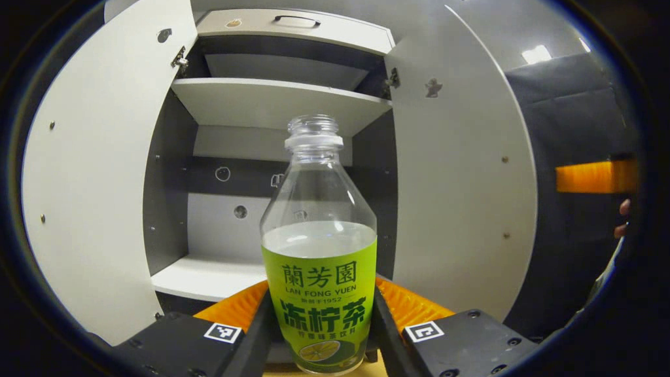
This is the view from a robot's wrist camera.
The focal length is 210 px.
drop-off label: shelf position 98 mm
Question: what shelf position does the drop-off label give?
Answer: the label gives a shelf position of 98 mm.

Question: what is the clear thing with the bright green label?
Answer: a drink bottle

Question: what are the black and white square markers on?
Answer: the black gripper parts

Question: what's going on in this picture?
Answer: a gripper is holding a clear bottle with a green label in front of an open white cabinet with shelves.

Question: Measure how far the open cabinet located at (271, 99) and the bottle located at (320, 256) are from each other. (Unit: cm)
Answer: 44.8

